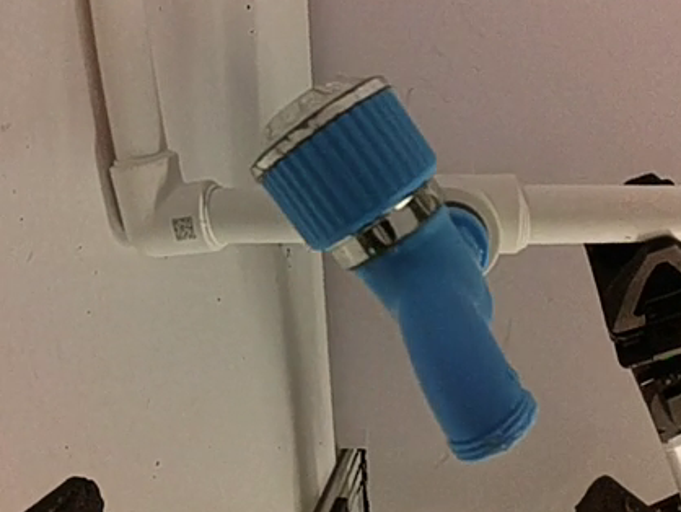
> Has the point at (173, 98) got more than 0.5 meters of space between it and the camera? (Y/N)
N
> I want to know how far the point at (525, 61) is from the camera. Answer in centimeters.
It's roughly 61.7 centimeters from the lens.
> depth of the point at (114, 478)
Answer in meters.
Maybe 0.237 meters.
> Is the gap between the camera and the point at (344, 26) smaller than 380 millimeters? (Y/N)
N
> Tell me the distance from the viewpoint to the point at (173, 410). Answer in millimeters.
It's about 300 millimeters away.
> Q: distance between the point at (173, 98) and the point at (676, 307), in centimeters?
Best guess: 30.8 centimeters.
